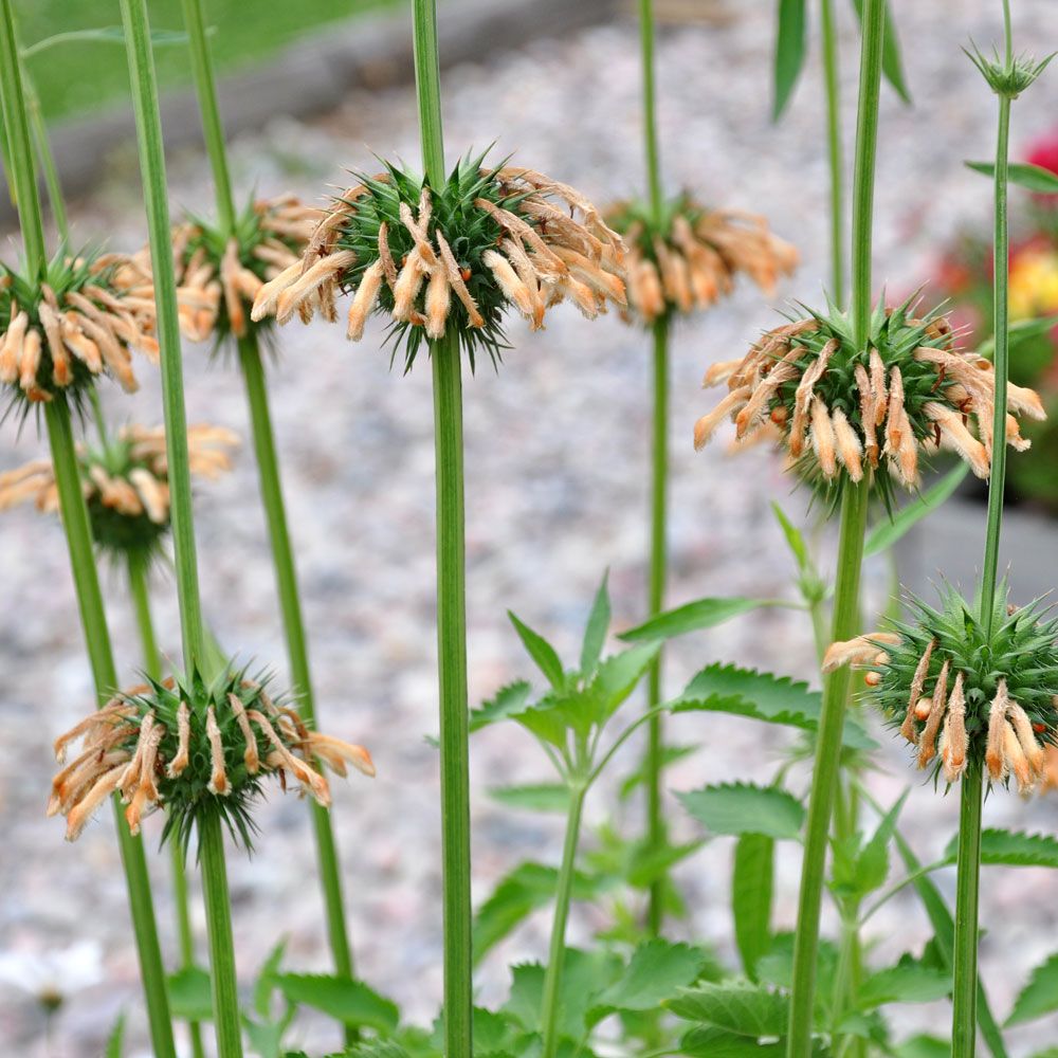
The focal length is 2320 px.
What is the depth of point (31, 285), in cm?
64.6
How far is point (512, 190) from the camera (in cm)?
59.1
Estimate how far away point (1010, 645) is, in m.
0.552
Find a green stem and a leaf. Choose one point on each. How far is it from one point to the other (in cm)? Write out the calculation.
Green stem: at (292, 627), depth ≈ 75.6 cm
Leaf: at (762, 700), depth ≈ 62.2 cm
Difference in the image plane ≈ 14.0 cm
Depth difference = 75.6 − 62.2 = 13.4 cm
Total distance = √(difference in the image plane² + depth difference²) = √(14.0² + 13.4²) = 19.4 cm
